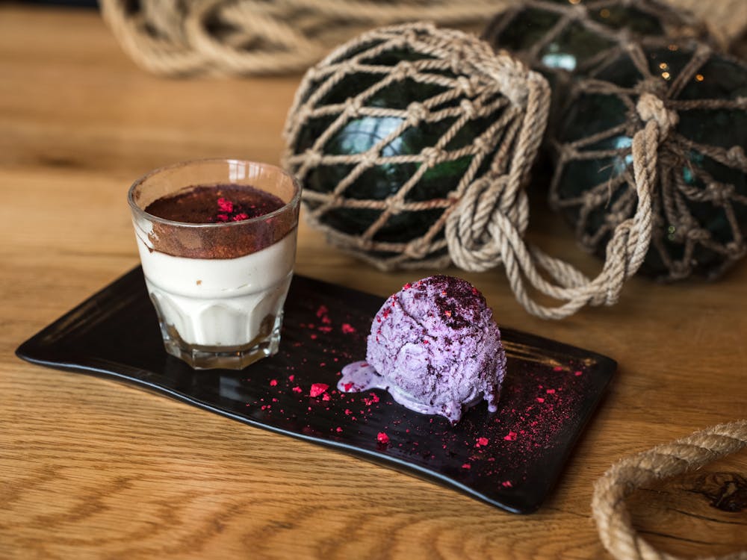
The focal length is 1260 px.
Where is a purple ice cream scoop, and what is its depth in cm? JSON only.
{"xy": [433, 349], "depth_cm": 55.9}
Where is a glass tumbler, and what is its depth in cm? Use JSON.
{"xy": [217, 262], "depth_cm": 57.0}
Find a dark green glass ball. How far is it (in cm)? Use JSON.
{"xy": [399, 145], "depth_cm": 63.6}
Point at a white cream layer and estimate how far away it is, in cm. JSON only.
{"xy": [219, 291], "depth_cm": 57.9}
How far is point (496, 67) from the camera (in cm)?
64.1
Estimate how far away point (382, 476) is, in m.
0.548
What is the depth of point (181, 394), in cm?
57.9
